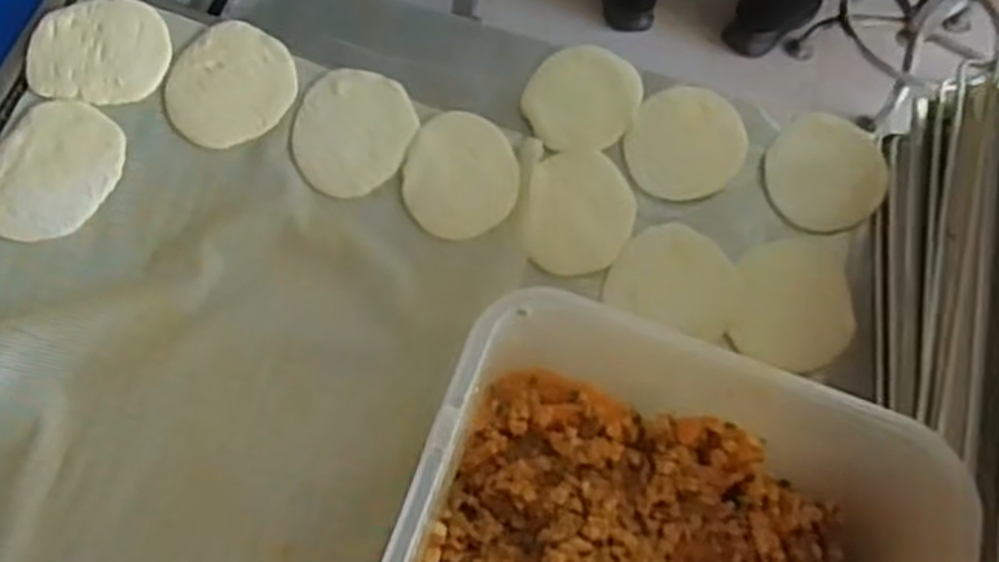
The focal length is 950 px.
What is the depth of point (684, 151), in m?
0.734
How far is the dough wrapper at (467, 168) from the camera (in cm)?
71.3
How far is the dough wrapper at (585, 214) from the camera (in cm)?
71.2
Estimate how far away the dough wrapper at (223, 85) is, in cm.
71.8
